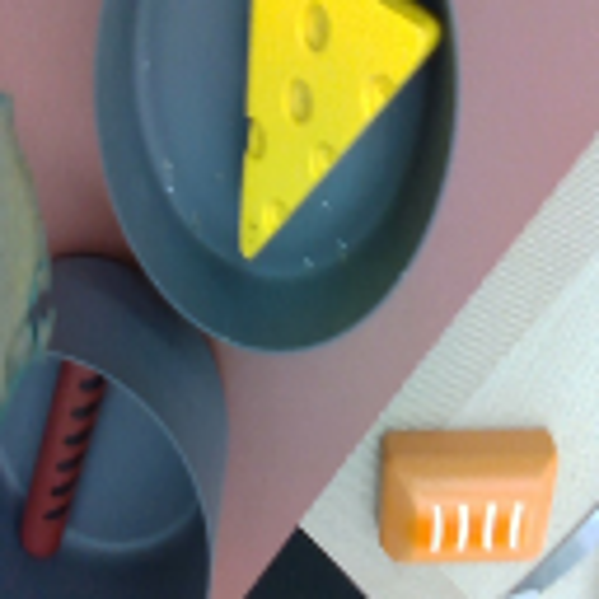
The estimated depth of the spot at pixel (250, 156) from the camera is 209 mm.
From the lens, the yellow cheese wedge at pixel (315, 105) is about 195 mm away.
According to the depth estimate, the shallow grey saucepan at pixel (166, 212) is 223 mm from the camera.
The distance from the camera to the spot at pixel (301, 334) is 211 mm.
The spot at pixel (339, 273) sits 225 mm from the camera.
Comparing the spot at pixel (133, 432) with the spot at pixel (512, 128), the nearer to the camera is the spot at pixel (512, 128).
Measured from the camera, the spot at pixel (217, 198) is 231 mm away.
